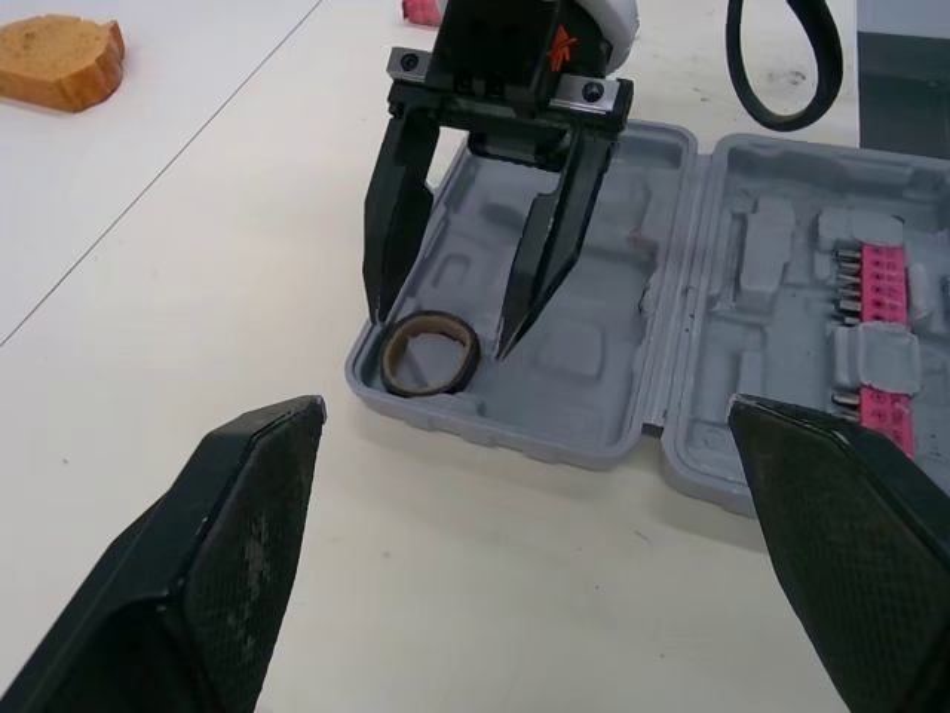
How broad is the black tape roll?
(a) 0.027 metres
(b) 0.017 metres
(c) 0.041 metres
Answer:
(c) 0.041 metres
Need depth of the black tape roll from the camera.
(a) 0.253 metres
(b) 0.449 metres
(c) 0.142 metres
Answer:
(a) 0.253 metres
